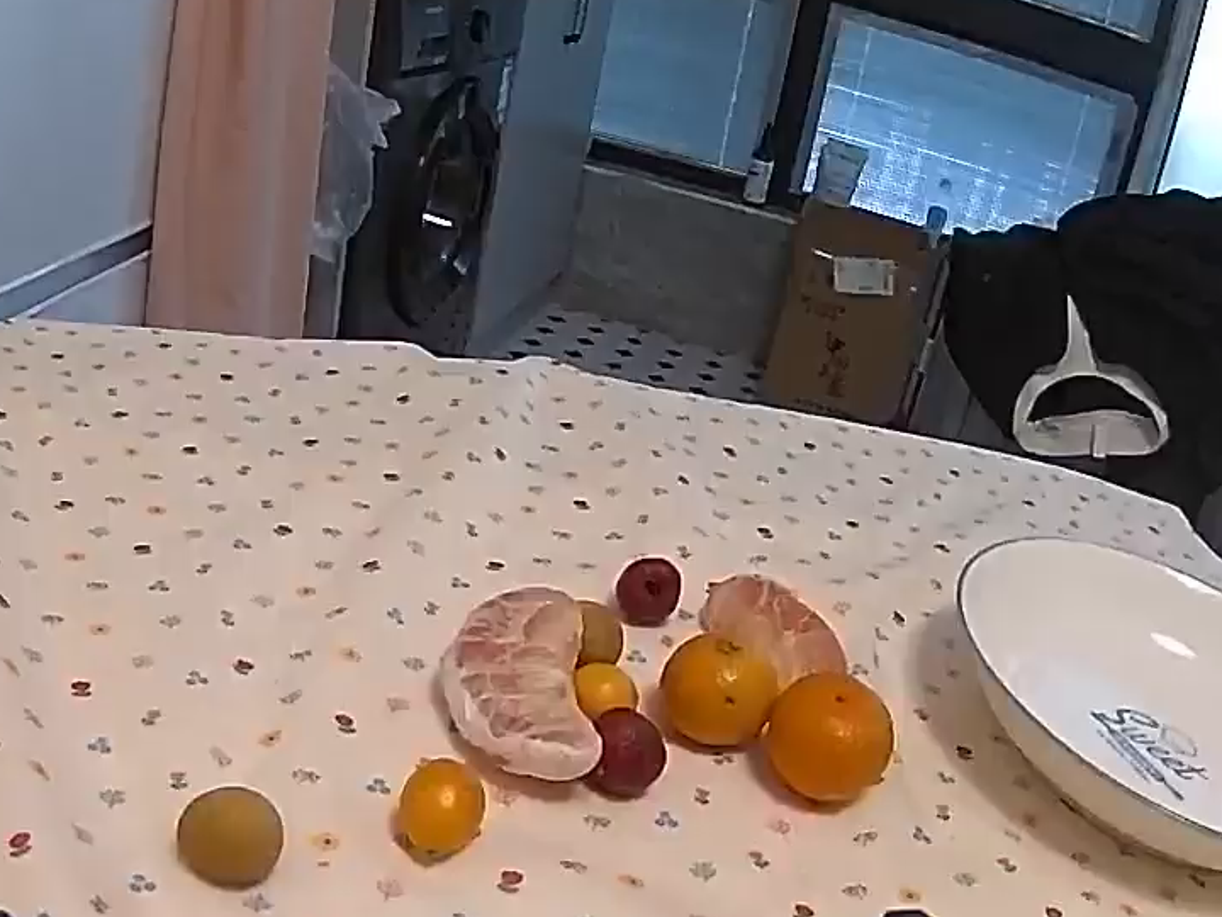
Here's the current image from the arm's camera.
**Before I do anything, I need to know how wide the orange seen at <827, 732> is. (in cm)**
Approx. 4.1 centimetres

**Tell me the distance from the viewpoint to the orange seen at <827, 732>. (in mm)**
Approx. 387 millimetres

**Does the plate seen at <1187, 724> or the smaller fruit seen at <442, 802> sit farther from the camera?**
The plate

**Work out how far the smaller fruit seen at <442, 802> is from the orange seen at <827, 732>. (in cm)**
Approx. 12.8 centimetres

